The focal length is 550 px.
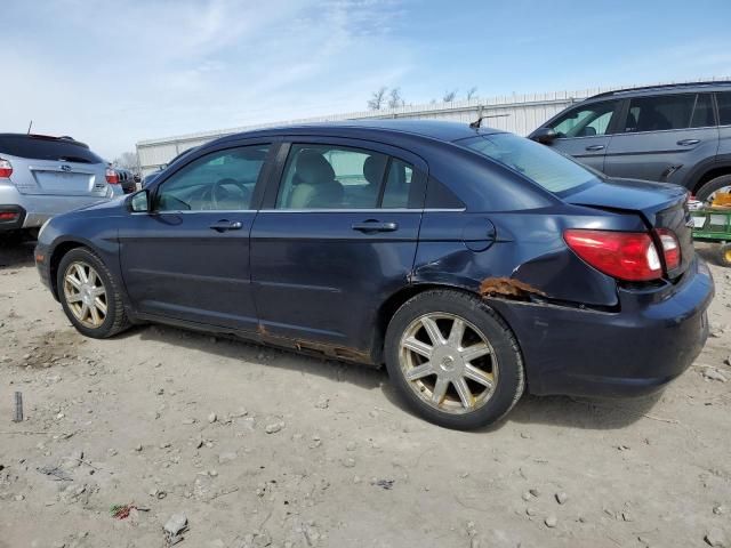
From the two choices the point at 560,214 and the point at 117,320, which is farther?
the point at 117,320

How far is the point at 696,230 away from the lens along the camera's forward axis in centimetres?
576

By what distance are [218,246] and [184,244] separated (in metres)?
0.32

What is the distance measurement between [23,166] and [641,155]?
7483 millimetres

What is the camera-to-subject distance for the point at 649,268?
2.40 meters

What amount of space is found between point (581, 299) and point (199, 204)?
8.23 feet

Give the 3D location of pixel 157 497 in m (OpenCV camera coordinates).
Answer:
(-0.92, 0.99, 2.41)

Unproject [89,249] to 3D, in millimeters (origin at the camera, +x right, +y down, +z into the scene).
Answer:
(-2132, -190, 4219)

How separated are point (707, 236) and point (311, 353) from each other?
4.59m

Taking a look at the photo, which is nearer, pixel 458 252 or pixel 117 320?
pixel 458 252

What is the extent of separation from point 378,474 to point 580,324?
1.15 metres

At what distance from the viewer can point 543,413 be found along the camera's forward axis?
299 cm

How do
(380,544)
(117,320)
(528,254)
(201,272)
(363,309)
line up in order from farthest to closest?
(117,320) > (201,272) > (363,309) > (528,254) > (380,544)

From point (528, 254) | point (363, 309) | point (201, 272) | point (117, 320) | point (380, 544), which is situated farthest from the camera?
point (117, 320)

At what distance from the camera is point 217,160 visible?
3.68 meters

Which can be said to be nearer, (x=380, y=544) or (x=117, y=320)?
(x=380, y=544)

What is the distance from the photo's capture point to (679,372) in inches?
99.0

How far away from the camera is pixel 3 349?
425 centimetres

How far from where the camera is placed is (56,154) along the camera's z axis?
7.36m

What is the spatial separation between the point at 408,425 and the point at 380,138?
1.57 metres

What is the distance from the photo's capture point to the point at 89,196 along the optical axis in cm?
764

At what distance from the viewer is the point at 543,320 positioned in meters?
2.49

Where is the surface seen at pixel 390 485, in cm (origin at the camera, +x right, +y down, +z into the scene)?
(11, 95, 245)
